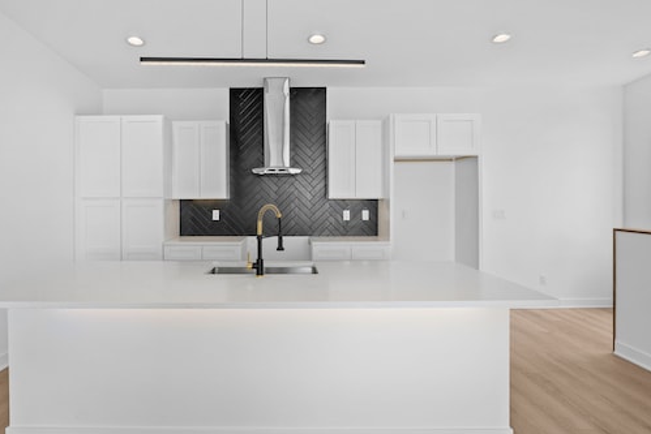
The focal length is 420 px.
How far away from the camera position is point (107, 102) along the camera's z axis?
5.01 meters

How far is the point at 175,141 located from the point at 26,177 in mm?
1577

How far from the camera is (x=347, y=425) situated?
231 cm

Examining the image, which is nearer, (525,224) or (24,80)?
(24,80)

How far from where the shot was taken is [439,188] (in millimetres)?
5465

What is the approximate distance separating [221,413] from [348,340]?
793 mm

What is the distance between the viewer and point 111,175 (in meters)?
4.39

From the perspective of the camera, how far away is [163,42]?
143 inches

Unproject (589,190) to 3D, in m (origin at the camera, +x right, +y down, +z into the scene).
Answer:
(3.25, -0.33, 5.45)

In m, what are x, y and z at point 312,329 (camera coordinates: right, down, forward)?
(-0.07, 0.60, 2.28)

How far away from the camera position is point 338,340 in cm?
229

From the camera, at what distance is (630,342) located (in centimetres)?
371

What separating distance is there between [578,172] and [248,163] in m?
4.09

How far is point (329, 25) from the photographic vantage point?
346cm

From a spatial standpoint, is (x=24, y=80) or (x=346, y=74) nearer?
(x=24, y=80)

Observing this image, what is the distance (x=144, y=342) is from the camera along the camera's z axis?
2.23 metres

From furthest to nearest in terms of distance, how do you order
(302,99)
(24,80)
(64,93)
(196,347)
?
(302,99) → (64,93) → (24,80) → (196,347)

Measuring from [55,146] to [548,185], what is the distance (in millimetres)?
5616

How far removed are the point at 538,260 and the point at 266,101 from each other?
383 centimetres

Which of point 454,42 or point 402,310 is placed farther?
point 454,42

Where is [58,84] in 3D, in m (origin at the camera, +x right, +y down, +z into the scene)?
(-2.66, -1.32, 3.98)

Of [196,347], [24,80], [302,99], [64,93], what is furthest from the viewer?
[302,99]

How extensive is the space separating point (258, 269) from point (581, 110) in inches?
189
